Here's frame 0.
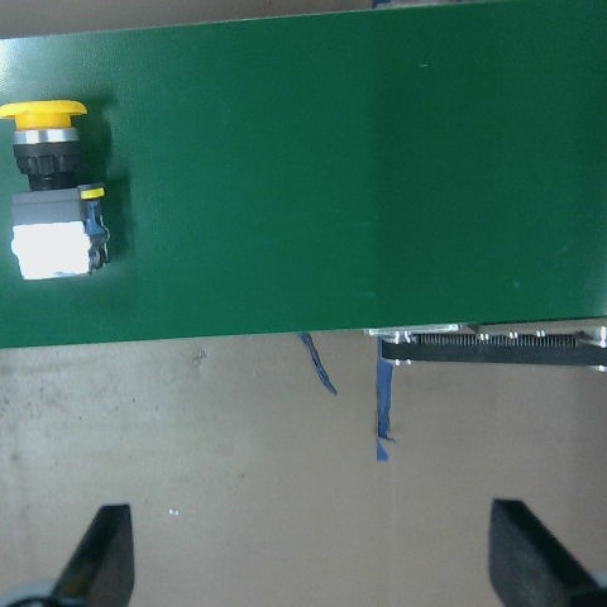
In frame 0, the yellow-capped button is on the left.
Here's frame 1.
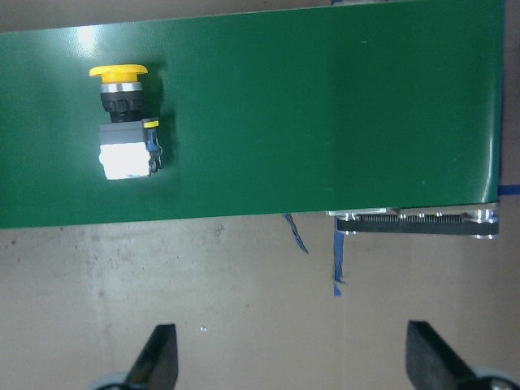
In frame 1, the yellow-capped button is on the left.
